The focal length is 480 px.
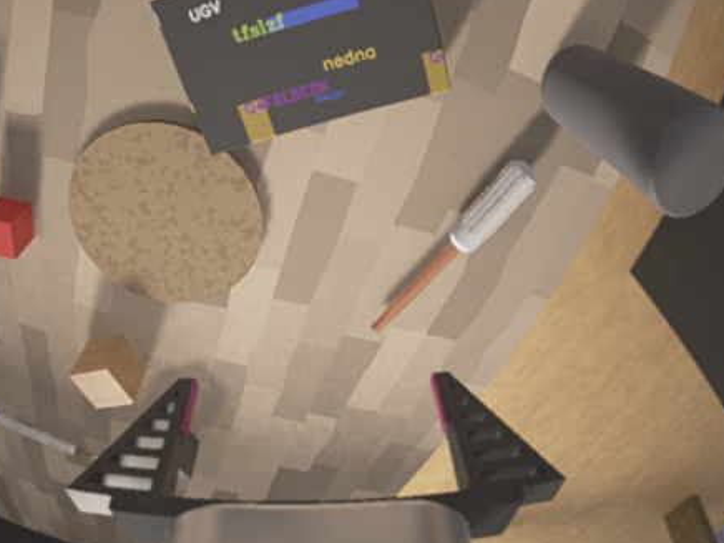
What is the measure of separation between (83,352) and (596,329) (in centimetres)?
148.8

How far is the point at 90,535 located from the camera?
43.4 centimetres

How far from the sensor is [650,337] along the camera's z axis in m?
1.47

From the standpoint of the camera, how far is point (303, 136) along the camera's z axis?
0.635 ft

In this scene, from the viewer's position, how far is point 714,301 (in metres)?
0.96

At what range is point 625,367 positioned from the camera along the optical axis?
1545 millimetres

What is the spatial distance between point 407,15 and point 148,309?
19.5 cm

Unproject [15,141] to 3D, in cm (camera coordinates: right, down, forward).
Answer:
(-16.2, -5.9, 18.1)

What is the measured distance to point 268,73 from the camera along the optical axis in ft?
0.49

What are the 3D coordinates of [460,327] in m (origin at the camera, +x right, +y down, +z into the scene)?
(0.054, 0.031, 0.261)

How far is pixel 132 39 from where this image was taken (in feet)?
0.53

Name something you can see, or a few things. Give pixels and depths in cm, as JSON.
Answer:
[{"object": "block", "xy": [108, 372], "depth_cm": 23.0}, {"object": "cylinder", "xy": [643, 127], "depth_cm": 12.1}, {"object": "coaster", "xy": [165, 211], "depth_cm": 20.5}, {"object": "screwdriver", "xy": [470, 229], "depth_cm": 20.8}, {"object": "box", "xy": [306, 37], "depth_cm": 14.5}, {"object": "cube", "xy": [5, 228], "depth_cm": 18.3}]

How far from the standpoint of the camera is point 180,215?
20.6 centimetres
